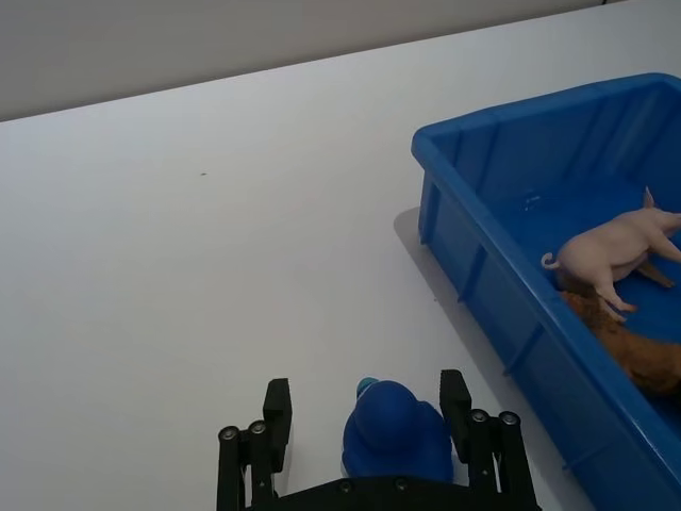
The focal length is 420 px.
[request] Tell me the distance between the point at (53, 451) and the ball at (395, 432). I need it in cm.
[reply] around 15.7 cm
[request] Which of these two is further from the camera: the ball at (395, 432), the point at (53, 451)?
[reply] the point at (53, 451)
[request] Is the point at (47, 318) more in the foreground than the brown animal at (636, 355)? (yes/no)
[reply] no
